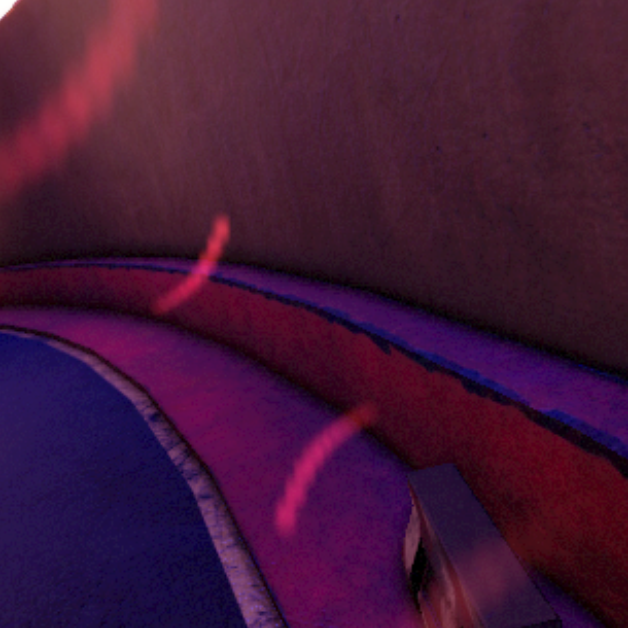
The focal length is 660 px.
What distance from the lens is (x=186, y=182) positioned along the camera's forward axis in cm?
1165

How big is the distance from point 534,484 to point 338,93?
13.1 ft

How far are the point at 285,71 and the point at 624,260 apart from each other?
4680 millimetres

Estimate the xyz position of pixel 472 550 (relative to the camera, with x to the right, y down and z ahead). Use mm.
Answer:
(795, 1222, 3407)

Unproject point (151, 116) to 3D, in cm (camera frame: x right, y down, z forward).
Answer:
(-301, -357, 1197)

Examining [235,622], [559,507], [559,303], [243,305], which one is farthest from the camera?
[243,305]

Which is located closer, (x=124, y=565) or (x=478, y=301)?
(x=478, y=301)

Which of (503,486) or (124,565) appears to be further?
(124,565)

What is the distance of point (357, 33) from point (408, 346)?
264cm

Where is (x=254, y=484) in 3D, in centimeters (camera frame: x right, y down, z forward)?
(-61, 169, 634)

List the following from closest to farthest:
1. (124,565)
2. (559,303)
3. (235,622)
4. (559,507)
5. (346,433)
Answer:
(559,507)
(559,303)
(235,622)
(124,565)
(346,433)

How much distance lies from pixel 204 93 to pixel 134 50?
8.95ft

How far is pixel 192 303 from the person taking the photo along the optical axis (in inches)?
468

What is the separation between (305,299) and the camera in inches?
298

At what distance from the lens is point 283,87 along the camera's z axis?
7448 mm

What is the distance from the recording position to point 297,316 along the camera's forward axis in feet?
25.4

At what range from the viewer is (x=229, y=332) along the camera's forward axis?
35.3ft

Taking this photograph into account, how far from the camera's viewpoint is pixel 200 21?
8957mm

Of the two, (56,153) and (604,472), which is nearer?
(604,472)

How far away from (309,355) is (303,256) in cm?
140

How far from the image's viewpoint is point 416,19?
483 cm

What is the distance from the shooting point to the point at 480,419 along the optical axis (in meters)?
4.52

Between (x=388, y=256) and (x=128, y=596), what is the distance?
12.7 ft
